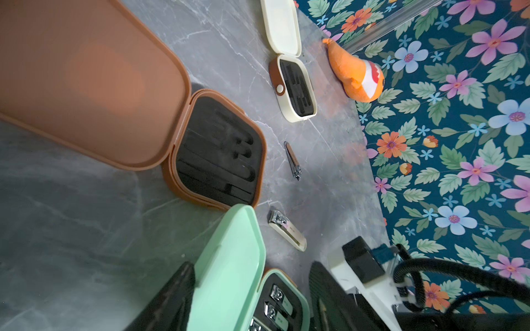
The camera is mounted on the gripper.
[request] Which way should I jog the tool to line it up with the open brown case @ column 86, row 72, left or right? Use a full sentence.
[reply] The lateral correction needed for the open brown case @ column 86, row 72 is to the left.
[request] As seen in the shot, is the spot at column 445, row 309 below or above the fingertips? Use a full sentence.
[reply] In the shot, the spot at column 445, row 309 is below the fingertips.
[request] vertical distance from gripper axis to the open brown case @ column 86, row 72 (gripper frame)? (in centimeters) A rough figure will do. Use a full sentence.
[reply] The up/down offset of the open brown case @ column 86, row 72 from the tool axis, in the end effector's frame, is 9 cm up.
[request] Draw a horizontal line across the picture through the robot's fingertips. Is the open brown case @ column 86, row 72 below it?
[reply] No.
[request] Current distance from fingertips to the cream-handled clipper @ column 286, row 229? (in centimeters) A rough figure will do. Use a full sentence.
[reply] From the fingertips, the distance to the cream-handled clipper @ column 286, row 229 comes to 15 cm.
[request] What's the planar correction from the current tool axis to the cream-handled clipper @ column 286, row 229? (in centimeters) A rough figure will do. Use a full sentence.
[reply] To center the cream-handled clipper @ column 286, row 229 on the tool axis, the gripper moves 4 cm right and 9 cm down.
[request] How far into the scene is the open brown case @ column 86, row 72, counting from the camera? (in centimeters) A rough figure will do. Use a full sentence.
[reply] The camera's distance to the open brown case @ column 86, row 72 comes out to 12 cm.
